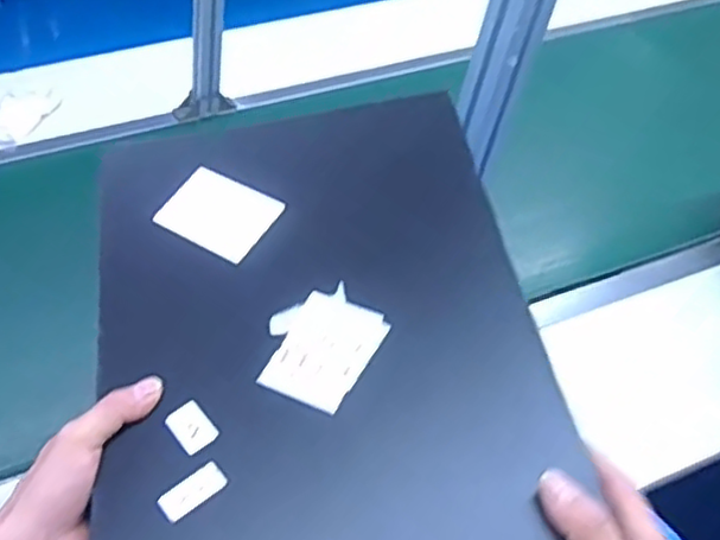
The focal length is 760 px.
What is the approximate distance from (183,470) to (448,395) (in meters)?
0.167

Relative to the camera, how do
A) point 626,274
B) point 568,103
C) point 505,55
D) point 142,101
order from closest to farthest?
point 505,55 → point 626,274 → point 142,101 → point 568,103

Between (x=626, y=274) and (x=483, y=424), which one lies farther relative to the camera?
(x=626, y=274)

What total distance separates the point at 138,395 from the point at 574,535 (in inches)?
9.84

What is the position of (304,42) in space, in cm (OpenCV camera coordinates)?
(-13.3, -48.6, 166.5)

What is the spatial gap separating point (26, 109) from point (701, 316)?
116.5 cm

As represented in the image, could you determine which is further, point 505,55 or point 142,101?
point 142,101

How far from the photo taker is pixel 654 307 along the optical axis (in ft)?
4.111

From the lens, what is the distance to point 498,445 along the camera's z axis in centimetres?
45.8

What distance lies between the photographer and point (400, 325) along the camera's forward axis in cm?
50.6

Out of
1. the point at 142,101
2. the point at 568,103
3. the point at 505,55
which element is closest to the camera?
the point at 505,55

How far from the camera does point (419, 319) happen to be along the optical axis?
509 millimetres

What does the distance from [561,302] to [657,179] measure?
1.390 metres

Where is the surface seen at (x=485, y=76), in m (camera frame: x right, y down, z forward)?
(0.106, -0.177, 0.756)

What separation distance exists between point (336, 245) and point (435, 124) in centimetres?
11.9

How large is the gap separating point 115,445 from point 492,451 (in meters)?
0.221

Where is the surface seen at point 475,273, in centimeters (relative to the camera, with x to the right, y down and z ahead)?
(6.9, 0.3, 52.6)

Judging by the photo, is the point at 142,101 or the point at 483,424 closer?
the point at 483,424

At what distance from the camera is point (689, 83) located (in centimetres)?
231.6

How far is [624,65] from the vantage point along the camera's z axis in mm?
2248

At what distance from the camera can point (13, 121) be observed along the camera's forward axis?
1305 millimetres

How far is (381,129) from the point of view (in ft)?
1.964

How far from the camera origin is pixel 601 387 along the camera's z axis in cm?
110.4
